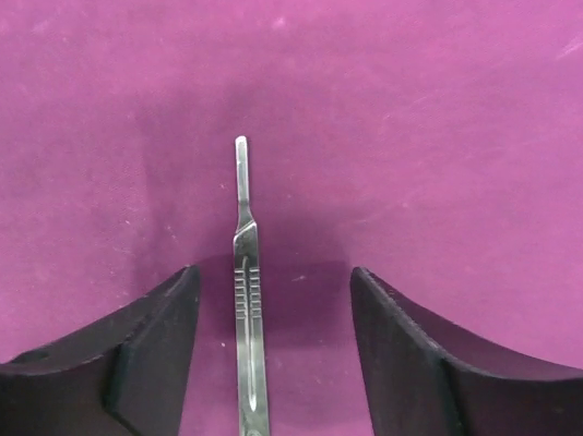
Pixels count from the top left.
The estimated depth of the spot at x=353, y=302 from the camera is 14.9 cm.
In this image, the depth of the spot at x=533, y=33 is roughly 14.7 cm.
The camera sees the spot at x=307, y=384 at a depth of 16.9 cm.
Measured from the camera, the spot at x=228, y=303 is 15.6 cm away.
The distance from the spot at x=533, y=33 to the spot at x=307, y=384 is 15.0 cm.
